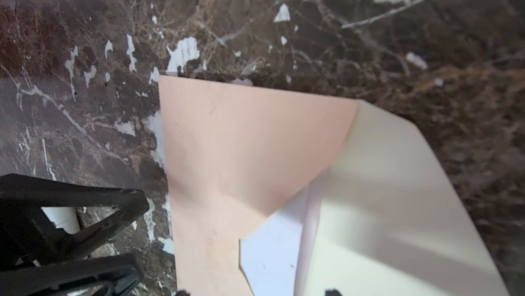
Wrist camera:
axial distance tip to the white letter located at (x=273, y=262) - 0.032 metres
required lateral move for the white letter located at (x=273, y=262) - Right
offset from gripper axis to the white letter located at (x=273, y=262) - Right 0.010 metres, down 0.031 metres
